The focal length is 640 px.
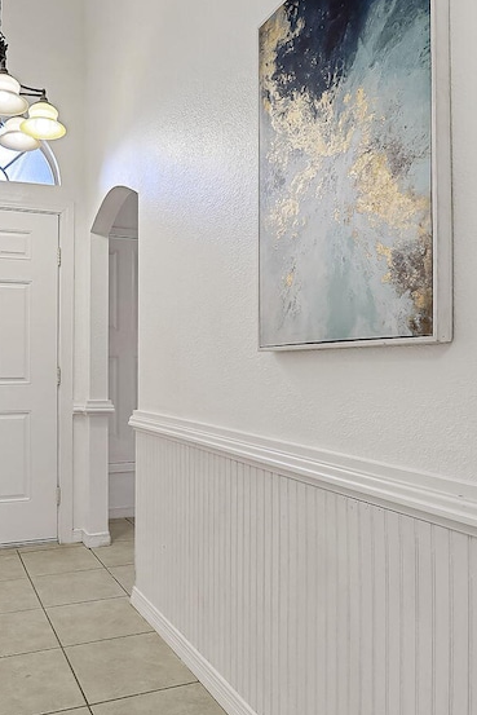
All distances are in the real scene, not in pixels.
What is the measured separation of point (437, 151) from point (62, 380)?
301cm

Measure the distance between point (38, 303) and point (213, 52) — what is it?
2.05 metres

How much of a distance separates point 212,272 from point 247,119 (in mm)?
507

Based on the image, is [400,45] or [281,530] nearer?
[400,45]

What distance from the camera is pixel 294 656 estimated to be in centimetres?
166

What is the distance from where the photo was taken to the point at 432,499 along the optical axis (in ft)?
4.05

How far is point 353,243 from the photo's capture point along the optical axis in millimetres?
1473

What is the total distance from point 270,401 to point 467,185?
2.72 feet

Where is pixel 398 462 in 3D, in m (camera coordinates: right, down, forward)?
(0.33, 0.22, 1.35)

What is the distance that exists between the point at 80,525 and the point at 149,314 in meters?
1.67

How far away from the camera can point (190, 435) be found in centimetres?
230

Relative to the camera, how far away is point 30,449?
147 inches

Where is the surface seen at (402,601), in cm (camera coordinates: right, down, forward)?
(33, 50, 131)

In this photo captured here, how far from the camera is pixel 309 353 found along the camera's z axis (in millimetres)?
1665

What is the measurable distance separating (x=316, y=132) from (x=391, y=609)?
3.67ft

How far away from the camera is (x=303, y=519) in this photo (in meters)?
1.64

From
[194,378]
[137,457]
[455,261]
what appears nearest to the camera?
[455,261]

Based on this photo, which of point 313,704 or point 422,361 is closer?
point 422,361

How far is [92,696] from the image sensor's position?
6.66 ft

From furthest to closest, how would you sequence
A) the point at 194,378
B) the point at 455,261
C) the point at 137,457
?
the point at 137,457 > the point at 194,378 > the point at 455,261

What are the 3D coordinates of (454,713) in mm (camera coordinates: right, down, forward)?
(391, 652, 1185)

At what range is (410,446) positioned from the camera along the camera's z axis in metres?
1.32

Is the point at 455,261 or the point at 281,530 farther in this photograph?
the point at 281,530
